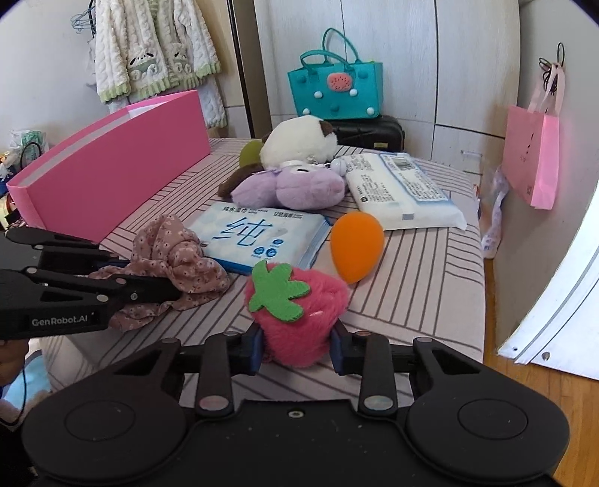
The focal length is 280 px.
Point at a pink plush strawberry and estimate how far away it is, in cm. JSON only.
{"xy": [296, 305], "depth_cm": 12.1}
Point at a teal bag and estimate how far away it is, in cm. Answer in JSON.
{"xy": [327, 90], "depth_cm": 81.8}
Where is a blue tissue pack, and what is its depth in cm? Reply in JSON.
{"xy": [240, 237], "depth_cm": 22.6}
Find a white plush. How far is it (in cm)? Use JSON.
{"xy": [298, 139], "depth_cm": 26.2}
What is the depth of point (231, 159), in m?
0.39
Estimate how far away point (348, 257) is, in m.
0.19
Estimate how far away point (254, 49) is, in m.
0.99
